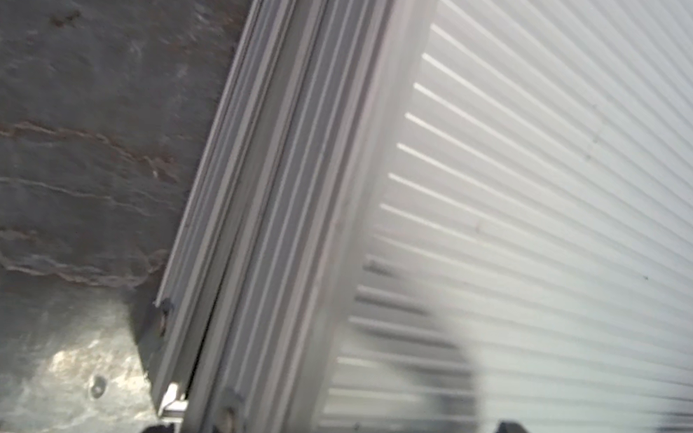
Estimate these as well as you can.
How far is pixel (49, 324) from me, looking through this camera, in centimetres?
~11.8 cm
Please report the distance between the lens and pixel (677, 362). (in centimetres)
~16.3 cm
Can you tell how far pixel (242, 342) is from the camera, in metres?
~0.087 m
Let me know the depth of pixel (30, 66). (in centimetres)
~10.4 cm
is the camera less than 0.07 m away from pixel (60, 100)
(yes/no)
no
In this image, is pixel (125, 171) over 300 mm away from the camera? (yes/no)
no
